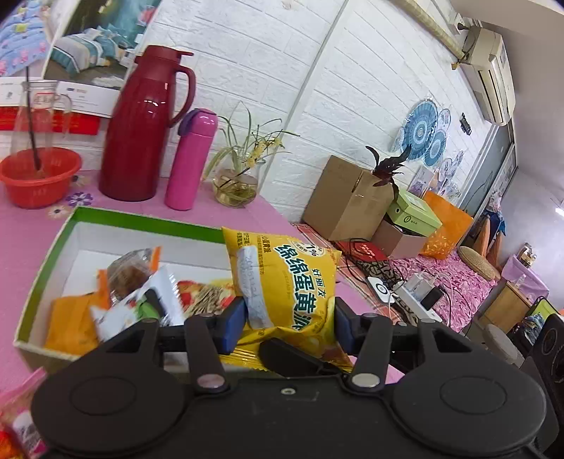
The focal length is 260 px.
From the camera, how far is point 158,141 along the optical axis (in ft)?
1.39

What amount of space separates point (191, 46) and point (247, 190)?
363mm

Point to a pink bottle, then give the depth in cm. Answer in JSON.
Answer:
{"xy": [190, 159], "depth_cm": 43.6}

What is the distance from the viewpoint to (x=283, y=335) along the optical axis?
0.13 metres

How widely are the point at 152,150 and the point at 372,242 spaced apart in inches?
32.38

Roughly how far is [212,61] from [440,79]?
1.00m

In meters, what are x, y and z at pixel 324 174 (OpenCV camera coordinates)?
(0.119, -0.222, 0.846)

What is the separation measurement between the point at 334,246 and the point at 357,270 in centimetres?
11.6

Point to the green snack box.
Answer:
[53,254]

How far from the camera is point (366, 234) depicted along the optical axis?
37.20 inches

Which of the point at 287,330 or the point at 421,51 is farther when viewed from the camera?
the point at 421,51

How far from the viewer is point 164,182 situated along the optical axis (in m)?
0.56

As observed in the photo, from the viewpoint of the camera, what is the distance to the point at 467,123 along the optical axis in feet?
3.95

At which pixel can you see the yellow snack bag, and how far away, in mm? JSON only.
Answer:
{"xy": [286, 286], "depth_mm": 135}

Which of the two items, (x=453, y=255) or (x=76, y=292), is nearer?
(x=76, y=292)

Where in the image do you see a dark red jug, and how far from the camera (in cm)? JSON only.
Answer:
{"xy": [145, 124], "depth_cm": 38.4}

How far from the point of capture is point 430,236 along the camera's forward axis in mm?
1123

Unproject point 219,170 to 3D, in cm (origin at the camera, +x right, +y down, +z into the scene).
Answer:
(-15.9, -16.1, 56.9)

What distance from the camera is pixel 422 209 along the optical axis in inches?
38.50

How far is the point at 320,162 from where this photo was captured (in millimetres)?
826

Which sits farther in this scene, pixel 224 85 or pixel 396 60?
pixel 396 60
